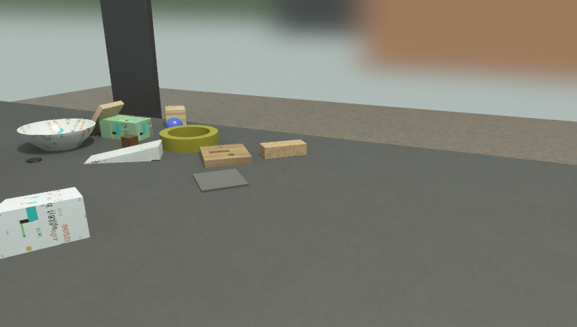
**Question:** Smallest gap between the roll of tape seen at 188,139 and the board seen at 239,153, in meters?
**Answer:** 0.010

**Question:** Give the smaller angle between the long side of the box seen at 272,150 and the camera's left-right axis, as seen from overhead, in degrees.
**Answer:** 22

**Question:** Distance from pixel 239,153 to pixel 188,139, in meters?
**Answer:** 0.099

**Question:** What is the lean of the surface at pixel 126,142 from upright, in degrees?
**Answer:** 1

